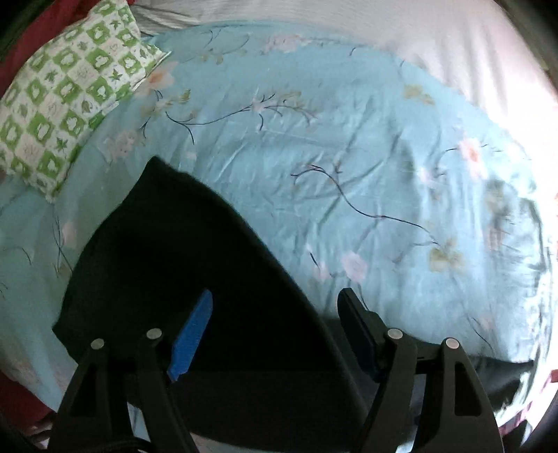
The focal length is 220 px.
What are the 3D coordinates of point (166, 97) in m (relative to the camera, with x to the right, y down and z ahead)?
(-0.176, -0.222, 0.263)

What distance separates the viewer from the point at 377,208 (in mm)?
232

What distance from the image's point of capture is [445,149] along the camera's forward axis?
0.848 feet

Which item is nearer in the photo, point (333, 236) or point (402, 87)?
point (333, 236)

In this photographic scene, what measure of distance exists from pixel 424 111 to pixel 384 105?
3.41 inches

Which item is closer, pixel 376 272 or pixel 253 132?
pixel 376 272

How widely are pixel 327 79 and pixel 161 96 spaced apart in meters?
0.269

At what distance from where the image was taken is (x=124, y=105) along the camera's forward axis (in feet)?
0.864

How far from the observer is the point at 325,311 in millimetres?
200

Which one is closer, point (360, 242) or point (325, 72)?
point (360, 242)

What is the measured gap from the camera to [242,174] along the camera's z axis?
23.5cm

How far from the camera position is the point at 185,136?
0.244 metres

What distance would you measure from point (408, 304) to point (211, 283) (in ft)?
0.711

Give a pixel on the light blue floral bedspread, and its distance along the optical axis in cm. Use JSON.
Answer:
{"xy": [349, 156], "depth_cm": 24.6}

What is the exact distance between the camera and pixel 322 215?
22.7cm

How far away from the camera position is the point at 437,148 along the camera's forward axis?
258 millimetres

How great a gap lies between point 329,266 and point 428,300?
5.64 inches

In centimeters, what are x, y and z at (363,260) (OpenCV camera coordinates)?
(9.6, 2.9, 21.7)
